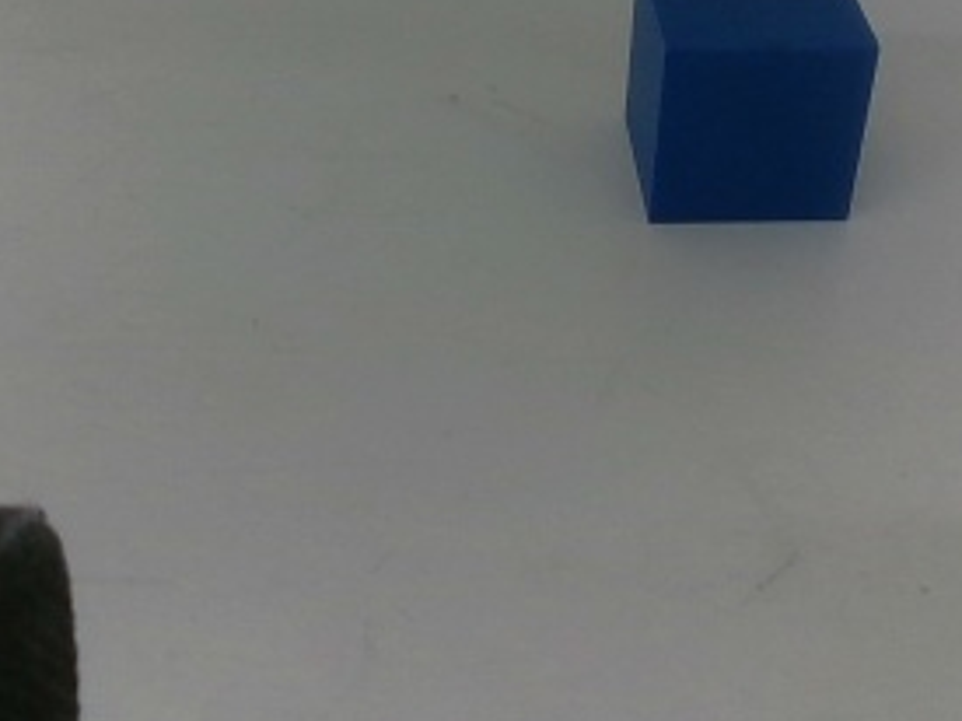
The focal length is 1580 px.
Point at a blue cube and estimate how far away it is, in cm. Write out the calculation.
Pixel: (753, 89)
Endpoints: (627, 87), (872, 87)
Span in the image = 872 − 627 = 245 px
Physical span ≈ 6.2 cm
Distance = focal length × physical span ÷ span in the image = 1580 × 6.2 ÷ 245 = 40.0 cm
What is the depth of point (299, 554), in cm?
30.8
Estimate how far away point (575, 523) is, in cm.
31.6
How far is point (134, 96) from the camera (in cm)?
44.4
